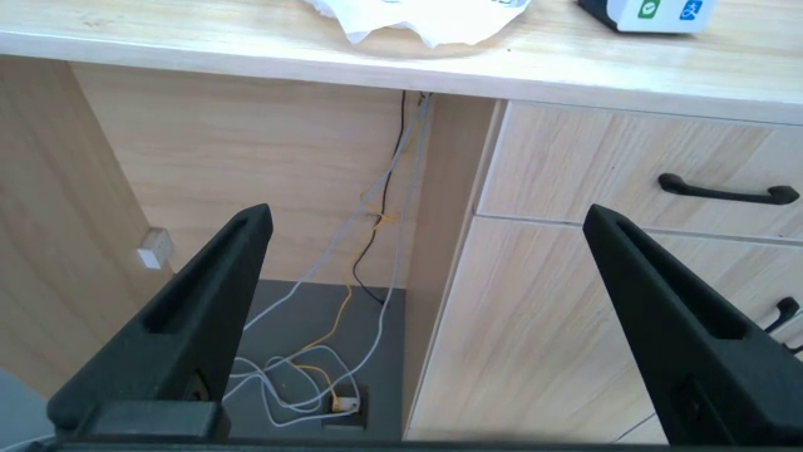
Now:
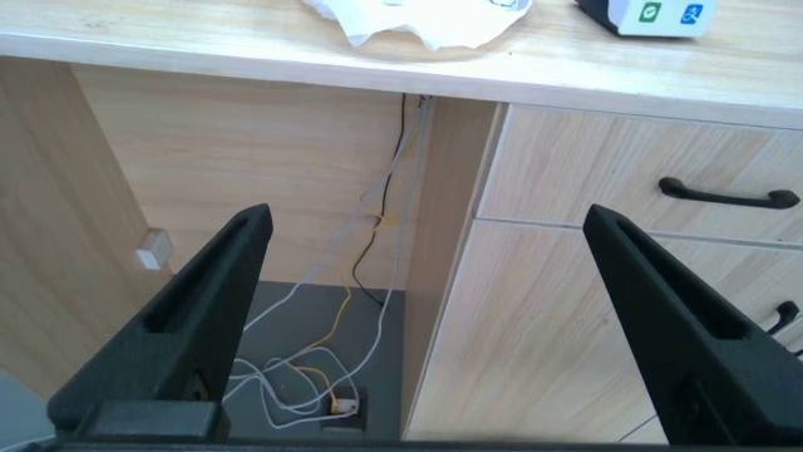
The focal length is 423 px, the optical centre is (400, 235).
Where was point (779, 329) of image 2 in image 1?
[778, 326]
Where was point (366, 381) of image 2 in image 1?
[367, 379]
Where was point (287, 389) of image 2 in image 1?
[289, 388]
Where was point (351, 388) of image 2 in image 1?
[352, 386]
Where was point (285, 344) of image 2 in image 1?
[286, 343]
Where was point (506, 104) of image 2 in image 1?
[505, 101]
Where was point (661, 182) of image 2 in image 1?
[661, 178]
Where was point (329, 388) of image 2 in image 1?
[330, 386]
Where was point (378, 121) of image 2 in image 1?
[378, 119]
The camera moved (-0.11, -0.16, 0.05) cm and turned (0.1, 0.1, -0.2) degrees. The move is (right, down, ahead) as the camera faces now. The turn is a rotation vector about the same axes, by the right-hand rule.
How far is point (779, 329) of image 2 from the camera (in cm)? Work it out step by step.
In image 1: (778, 326)
Lens distortion: small
Without the rotation = (778, 326) rotated by (-0.1, -0.1, 0.2) degrees = (776, 328)
Shift in x = 776 - 779 = -3 px, too small to triangulate
Estimated depth: about 54.8 cm
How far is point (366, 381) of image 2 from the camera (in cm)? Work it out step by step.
In image 1: (367, 379)
Lens distortion: small
Without the rotation = (367, 379) rotated by (-0.1, -0.1, 0.2) degrees = (366, 380)
Shift in y = 380 - 381 = -1 px, too small to triangulate
Estimated depth: about 115.2 cm
